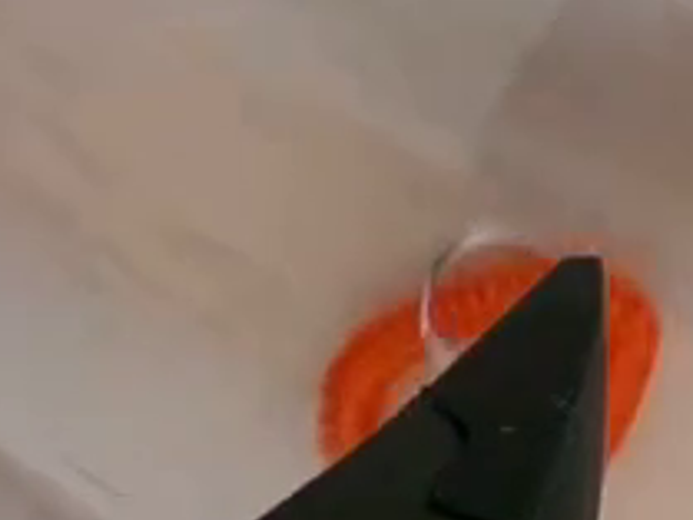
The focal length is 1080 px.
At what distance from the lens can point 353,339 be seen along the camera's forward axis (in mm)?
196

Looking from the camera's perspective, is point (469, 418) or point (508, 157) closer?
point (469, 418)

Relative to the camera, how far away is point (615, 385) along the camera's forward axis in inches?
6.87

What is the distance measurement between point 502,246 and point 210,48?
0.199 feet

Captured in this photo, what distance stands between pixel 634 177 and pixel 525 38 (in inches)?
1.14

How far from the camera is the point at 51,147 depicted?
21.1 cm

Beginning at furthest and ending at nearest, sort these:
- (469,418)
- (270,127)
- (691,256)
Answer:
1. (270,127)
2. (691,256)
3. (469,418)

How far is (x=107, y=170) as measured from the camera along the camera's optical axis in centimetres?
20.8

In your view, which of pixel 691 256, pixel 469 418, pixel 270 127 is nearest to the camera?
pixel 469 418

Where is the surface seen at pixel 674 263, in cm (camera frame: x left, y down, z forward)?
(-5.3, 0.1, 17.2)

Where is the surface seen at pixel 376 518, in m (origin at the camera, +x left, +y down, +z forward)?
(-0.002, 0.014, 0.063)

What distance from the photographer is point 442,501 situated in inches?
2.50

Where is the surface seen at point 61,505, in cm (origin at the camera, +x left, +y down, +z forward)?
(5.3, 4.7, 23.5)

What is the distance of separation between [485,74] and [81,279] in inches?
3.45

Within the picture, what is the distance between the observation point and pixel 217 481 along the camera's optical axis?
0.721 ft

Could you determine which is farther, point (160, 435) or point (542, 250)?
point (160, 435)

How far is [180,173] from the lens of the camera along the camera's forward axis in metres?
0.202

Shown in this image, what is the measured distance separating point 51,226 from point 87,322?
0.019m

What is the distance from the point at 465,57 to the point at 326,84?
0.082 ft

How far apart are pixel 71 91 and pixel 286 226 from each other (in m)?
0.046

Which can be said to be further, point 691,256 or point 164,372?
point 164,372

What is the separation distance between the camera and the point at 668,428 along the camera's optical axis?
0.596ft

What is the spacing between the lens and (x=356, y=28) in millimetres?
182
